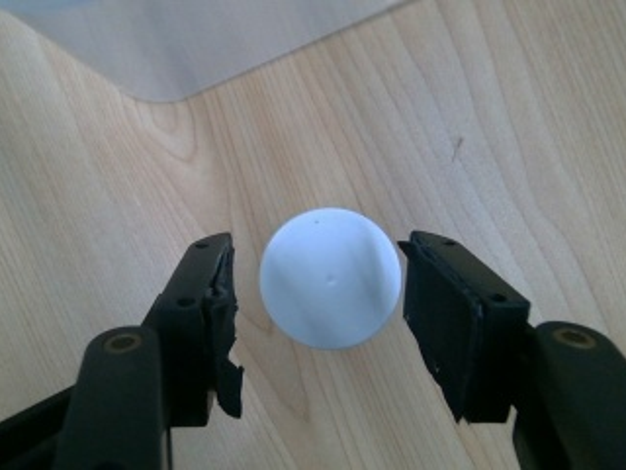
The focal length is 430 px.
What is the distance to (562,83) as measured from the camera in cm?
17.8

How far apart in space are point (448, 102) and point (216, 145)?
0.095 metres

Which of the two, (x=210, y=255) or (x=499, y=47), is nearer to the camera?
(x=210, y=255)

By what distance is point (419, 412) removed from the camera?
0.588 feet

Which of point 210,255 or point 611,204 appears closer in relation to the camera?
point 210,255

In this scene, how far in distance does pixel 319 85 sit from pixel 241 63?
0.105 feet

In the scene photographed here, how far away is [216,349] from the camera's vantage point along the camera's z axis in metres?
0.073

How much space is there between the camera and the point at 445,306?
8.2 centimetres

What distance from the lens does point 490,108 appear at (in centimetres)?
17.6

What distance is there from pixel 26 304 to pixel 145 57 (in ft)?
0.369

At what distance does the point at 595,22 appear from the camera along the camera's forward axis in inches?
7.02

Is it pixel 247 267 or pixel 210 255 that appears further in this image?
pixel 247 267

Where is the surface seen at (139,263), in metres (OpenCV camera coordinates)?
(-0.070, 0.011, 0.168)

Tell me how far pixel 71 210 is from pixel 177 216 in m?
0.043

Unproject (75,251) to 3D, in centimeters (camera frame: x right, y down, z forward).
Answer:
(-9.6, 0.7, 16.5)

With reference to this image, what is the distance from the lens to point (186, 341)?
70 mm

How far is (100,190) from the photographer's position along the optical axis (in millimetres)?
165
